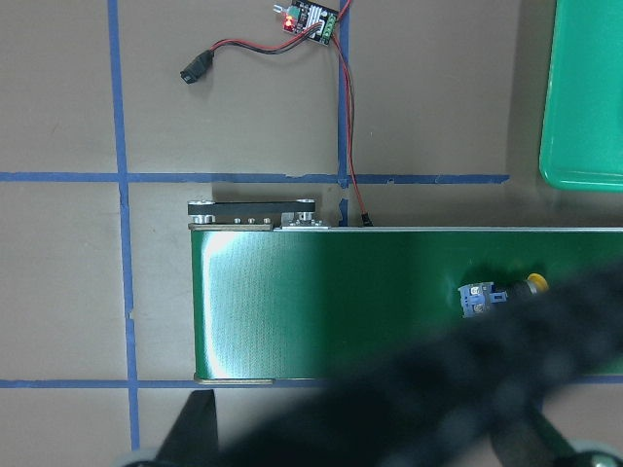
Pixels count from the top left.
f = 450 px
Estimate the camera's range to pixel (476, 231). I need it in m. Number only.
0.438
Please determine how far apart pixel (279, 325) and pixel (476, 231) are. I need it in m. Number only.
0.213
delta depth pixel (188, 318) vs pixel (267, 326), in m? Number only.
0.071
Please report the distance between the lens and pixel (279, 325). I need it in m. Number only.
0.444
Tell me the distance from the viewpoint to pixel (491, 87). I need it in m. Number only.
0.486
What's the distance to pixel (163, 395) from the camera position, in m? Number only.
0.527
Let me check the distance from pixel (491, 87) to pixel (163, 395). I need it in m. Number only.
0.507
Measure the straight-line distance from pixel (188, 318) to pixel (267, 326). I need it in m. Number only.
0.120
